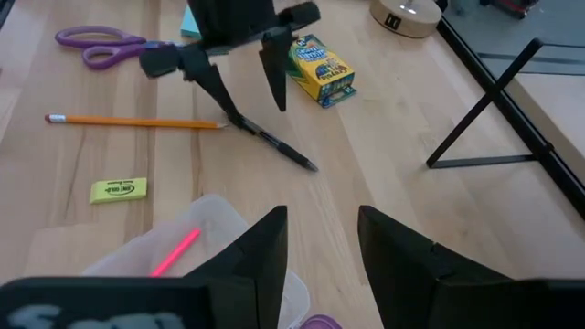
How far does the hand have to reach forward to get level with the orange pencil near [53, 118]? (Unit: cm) About 21.0 centimetres.
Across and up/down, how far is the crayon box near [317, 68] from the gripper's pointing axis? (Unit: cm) Right by 2.1 centimetres, up by 3.7 centimetres.
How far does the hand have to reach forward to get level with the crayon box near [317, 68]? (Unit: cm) About 33.4 centimetres.
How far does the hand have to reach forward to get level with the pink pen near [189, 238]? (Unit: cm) About 13.4 centimetres.
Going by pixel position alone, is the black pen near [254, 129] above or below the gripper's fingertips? Above.
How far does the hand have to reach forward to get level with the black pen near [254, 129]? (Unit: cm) About 25.3 centimetres.
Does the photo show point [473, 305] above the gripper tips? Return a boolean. False.
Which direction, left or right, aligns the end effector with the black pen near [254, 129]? Left.
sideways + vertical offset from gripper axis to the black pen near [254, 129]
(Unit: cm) Left by 5.8 centimetres, down by 2.8 centimetres.
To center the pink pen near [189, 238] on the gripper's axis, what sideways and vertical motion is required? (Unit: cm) Left by 10.6 centimetres, down by 10.2 centimetres.
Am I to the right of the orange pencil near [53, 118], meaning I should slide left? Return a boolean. True
